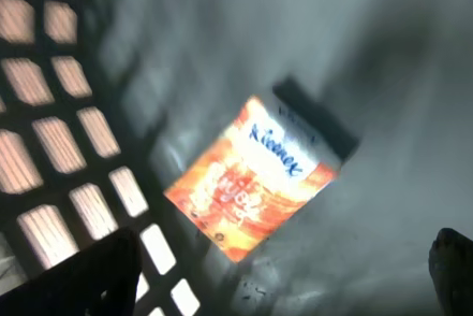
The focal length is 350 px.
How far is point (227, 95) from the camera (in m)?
0.190
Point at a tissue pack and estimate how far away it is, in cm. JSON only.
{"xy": [250, 188], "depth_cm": 16.6}
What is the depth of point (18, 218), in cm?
14.2
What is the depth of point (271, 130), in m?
0.157
